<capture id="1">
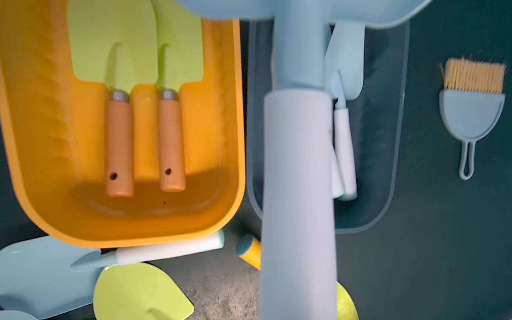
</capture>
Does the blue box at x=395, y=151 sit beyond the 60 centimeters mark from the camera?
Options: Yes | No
No
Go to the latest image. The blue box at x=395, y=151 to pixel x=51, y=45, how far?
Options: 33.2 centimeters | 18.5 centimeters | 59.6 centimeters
33.2 centimeters
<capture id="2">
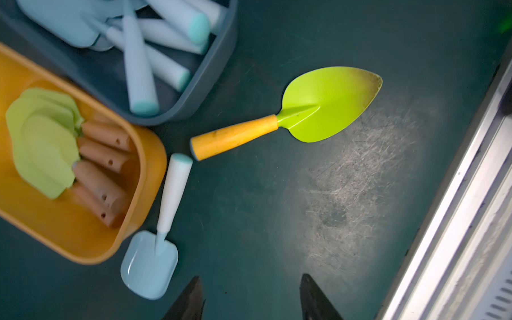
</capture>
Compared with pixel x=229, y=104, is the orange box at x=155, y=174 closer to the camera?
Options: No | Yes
Yes
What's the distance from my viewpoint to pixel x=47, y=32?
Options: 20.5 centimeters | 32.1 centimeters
20.5 centimeters
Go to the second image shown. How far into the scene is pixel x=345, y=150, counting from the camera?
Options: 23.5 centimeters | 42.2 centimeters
23.5 centimeters
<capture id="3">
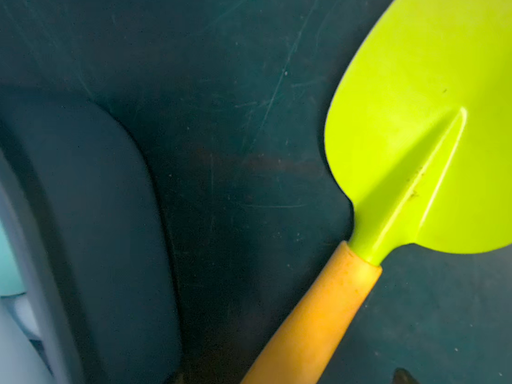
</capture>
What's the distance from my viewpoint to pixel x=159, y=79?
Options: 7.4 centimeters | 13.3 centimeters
13.3 centimeters
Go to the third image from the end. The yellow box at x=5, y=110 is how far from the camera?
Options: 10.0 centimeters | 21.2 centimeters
21.2 centimeters
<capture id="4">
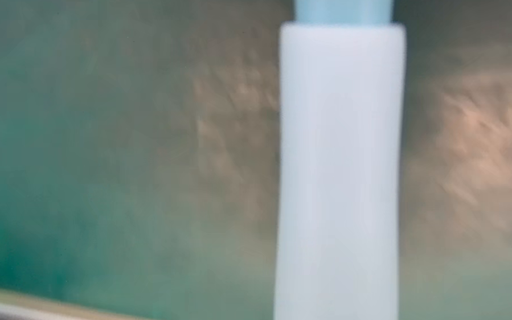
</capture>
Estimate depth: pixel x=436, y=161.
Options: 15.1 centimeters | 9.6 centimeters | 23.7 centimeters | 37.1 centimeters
9.6 centimeters
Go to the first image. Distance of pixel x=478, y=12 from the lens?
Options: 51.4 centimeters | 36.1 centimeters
36.1 centimeters
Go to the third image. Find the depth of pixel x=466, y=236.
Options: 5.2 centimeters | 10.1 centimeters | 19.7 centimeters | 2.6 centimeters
10.1 centimeters
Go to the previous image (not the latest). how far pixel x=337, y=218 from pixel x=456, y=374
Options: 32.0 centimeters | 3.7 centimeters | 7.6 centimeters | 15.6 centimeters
7.6 centimeters
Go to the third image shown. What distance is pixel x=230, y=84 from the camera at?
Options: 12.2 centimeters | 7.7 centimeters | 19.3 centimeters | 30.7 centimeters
12.2 centimeters
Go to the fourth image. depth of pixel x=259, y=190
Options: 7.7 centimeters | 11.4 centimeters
11.4 centimeters
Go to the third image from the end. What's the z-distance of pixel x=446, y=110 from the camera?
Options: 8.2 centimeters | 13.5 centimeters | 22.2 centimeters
22.2 centimeters
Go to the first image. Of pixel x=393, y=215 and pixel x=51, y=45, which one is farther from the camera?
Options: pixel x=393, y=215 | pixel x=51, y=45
pixel x=393, y=215
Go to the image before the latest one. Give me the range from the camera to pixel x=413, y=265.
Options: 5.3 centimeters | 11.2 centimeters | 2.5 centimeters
11.2 centimeters
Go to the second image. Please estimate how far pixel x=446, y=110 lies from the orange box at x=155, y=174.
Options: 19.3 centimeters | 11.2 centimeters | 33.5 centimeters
33.5 centimeters
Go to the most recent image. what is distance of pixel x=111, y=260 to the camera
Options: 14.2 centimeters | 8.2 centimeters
14.2 centimeters
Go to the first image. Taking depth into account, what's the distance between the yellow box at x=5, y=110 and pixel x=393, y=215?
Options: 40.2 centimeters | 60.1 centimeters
40.2 centimeters
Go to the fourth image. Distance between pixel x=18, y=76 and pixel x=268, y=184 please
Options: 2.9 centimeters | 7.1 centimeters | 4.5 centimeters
7.1 centimeters
